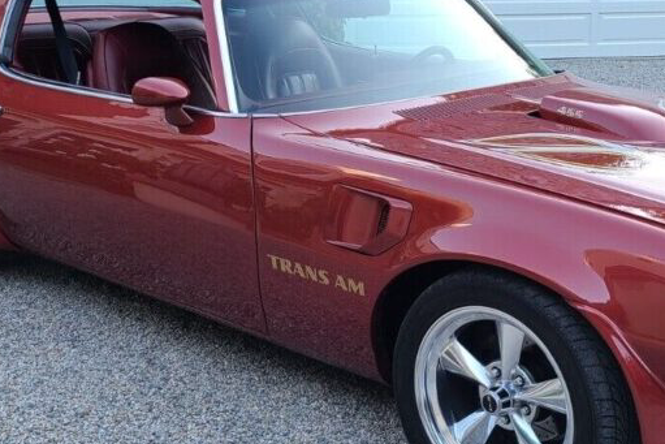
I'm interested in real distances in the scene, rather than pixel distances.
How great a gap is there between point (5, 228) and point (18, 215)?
0.59 feet

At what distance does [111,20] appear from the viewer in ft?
14.9

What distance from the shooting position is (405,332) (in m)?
2.96

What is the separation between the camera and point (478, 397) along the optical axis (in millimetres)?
2908

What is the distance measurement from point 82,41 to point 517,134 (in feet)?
6.77

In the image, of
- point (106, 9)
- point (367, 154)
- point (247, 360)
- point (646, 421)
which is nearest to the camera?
point (646, 421)

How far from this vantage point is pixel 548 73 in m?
4.06

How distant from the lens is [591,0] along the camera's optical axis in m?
11.4

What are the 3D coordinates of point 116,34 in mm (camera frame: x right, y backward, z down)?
(-780, -4227, -682)

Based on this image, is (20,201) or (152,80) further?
(20,201)

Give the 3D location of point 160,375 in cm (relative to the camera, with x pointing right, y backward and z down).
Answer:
(-57, -385, 51)

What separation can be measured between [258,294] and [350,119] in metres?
0.59

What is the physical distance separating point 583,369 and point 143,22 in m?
2.40

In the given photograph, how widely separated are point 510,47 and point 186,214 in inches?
54.0

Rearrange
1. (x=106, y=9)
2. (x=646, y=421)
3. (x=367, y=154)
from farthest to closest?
(x=106, y=9) > (x=367, y=154) > (x=646, y=421)

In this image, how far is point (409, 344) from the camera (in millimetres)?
2957

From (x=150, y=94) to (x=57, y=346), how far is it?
113 centimetres

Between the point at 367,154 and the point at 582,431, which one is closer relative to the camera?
the point at 582,431

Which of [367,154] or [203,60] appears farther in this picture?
[203,60]

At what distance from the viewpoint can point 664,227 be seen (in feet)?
8.29

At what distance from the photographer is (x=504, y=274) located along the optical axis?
2740 mm

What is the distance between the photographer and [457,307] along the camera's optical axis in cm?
282

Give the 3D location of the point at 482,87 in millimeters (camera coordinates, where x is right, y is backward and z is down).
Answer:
(502, -3774, -450)
